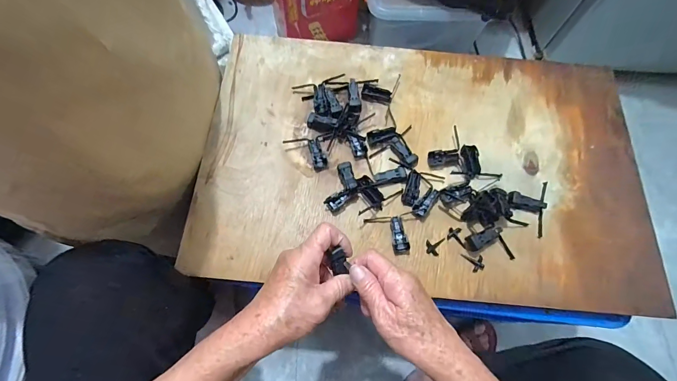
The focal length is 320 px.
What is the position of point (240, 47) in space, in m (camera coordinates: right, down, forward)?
(-0.161, -0.235, 0.533)

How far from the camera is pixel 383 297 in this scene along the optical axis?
0.295m

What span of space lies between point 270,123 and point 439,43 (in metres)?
0.556

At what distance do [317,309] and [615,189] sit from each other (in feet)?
1.562

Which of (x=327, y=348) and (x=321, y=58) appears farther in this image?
(x=327, y=348)

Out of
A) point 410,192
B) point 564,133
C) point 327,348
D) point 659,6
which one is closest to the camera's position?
point 410,192

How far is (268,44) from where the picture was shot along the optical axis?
540 mm

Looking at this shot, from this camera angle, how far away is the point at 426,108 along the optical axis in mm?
509

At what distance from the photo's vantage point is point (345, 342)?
0.682 meters

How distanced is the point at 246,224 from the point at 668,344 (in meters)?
0.911

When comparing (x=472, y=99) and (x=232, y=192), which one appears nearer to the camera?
(x=232, y=192)

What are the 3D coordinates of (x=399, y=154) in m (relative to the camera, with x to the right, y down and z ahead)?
(0.088, -0.052, 0.469)

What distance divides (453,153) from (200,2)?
610mm

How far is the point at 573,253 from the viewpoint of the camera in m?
0.438

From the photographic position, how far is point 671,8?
86.3cm

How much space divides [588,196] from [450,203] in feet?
0.679

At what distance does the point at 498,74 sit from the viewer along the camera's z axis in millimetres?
529

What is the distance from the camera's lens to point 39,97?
0.811 ft

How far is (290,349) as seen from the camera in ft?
2.220

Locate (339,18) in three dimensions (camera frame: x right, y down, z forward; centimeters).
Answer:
(0.2, -44.7, 84.3)

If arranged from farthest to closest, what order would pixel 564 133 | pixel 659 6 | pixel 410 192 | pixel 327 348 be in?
pixel 659 6 > pixel 327 348 > pixel 564 133 > pixel 410 192

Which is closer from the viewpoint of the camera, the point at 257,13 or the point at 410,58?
the point at 410,58

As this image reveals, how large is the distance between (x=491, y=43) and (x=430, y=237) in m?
0.759
